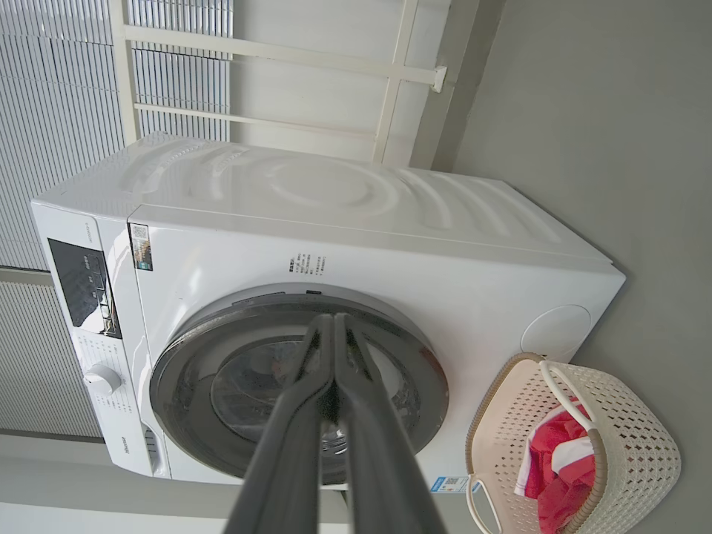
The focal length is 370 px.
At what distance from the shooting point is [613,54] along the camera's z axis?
0.585 meters

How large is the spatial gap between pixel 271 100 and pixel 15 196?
0.990 m

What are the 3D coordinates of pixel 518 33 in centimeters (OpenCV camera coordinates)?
(36.9, -53.7, 86.1)

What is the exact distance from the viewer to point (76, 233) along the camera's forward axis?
1.361ft

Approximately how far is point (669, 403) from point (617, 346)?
95mm

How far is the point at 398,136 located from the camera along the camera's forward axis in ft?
3.986

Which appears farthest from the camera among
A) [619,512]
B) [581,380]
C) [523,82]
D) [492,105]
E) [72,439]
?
[72,439]

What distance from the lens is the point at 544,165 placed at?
28.87 inches

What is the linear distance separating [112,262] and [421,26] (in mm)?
1101

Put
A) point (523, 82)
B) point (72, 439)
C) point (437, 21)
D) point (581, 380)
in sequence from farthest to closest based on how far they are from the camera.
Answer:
point (72, 439) > point (437, 21) > point (523, 82) > point (581, 380)

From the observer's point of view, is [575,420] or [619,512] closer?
[619,512]

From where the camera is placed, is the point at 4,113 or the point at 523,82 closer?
the point at 523,82

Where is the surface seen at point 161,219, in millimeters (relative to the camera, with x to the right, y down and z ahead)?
(-233, -57, 413)

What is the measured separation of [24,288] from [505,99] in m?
1.837

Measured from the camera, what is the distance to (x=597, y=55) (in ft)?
2.032

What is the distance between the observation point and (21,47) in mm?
953

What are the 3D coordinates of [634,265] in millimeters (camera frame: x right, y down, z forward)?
(373, -1, 521)

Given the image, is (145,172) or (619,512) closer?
(619,512)

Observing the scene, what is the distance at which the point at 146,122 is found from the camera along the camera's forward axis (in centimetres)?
107.0

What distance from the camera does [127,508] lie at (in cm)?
162.3

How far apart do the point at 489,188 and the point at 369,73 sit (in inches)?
23.07

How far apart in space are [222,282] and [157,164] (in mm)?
269

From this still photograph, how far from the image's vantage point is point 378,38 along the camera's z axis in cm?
108.8
